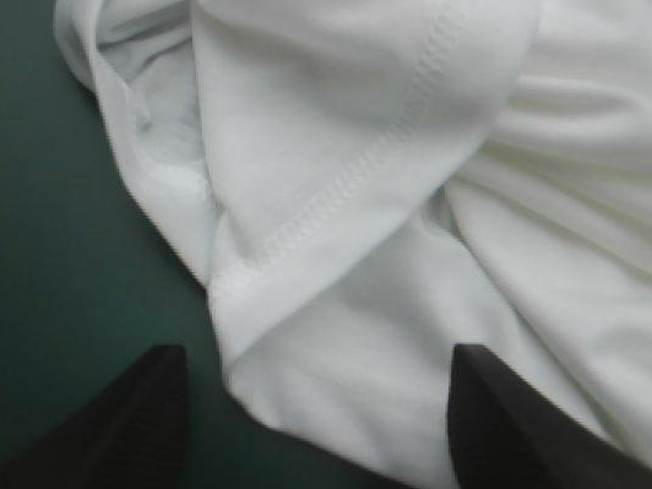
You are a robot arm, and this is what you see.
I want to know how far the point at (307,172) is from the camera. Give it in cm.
15 cm

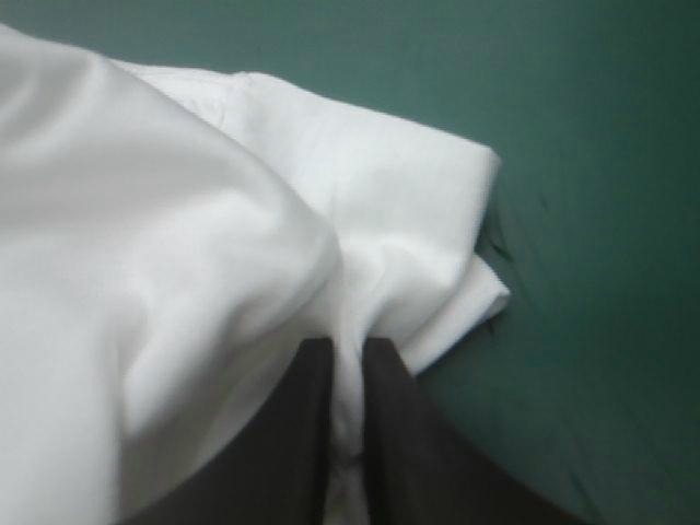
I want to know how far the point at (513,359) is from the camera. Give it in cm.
12 cm

